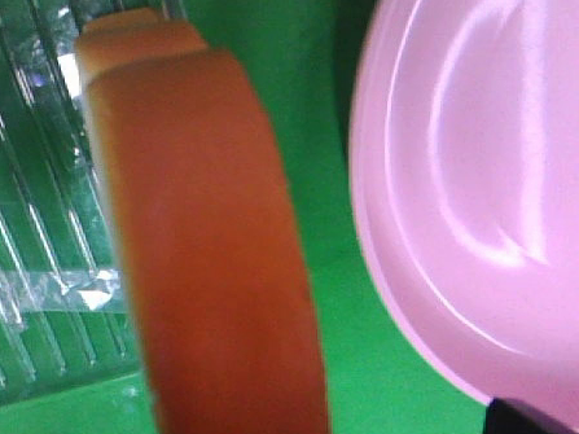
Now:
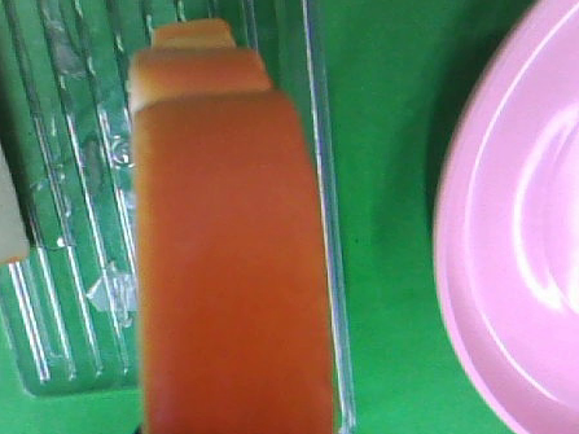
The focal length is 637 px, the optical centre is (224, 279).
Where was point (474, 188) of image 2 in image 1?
[391, 126]
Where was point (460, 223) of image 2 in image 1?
[379, 169]
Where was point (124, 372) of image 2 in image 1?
[32, 379]
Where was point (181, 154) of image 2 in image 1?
moved
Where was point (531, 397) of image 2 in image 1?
[480, 350]
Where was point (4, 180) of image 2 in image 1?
out of view
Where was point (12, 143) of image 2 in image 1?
out of view
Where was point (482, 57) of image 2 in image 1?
out of view
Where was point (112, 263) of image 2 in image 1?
out of view
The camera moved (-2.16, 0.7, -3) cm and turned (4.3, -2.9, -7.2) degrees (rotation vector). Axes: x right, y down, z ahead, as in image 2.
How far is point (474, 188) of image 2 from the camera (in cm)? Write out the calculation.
In image 1: (391, 126)
Lens distortion: small
Without the rotation = (391, 126) rotated by (-4.3, 2.9, 7.2) degrees = (438, 198)
Parallax in x = 438 - 474 = -36 px
Pixels from centre = 438 - 224 = 214 px
Depth = (focal length * move right - pixels from centre * move ahead) / parallax = (637 * (-2.16) - 214 * (-3)) / (-36) = (-1375.92 - (-642)) / (-36) = -733.92 / (-36) = 20.4 cm
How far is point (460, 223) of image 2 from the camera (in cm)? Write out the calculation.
In image 1: (379, 169)
Lens distortion: small
Without the rotation = (379, 169) rotated by (-4.3, 2.9, 7.2) degrees = (422, 239)
Parallax in x = 422 - 460 = -38 px
Pixels from centre = 422 - 224 = 198 px
Depth = (focal length * move right - pixels from centre * move ahead) / parallax = (637 * (-2.16) - 198 * (-3)) / (-38) = (-1375.92 - (-594)) / (-38) = -781.92 / (-38) = 20.6 cm
